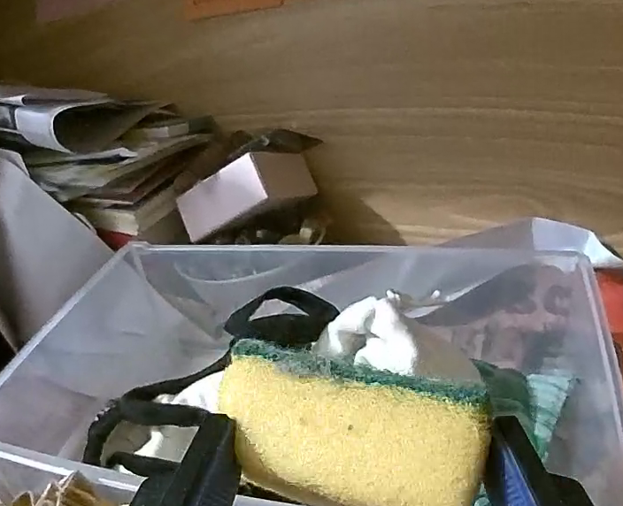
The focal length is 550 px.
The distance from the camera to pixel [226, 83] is forty centimetres.
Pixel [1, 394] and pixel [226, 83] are twenty-eight centimetres apart.
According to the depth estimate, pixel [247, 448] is eleven centimetres from the camera.
